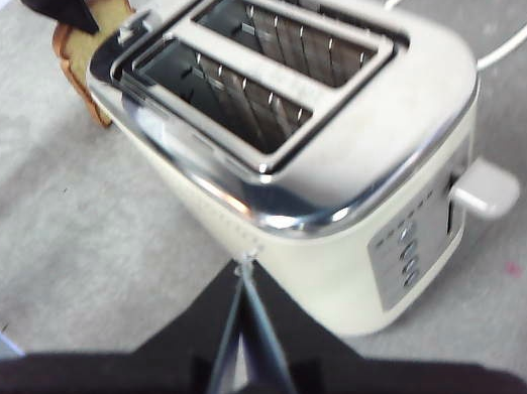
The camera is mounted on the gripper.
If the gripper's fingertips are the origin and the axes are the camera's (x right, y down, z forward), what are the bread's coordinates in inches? -7.6, -6.8, 14.4
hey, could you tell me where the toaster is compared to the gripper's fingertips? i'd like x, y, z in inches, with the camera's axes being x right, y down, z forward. 1.1, -2.5, 4.3
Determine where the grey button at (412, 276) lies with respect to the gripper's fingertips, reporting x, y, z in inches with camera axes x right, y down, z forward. 4.0, 1.4, 6.2
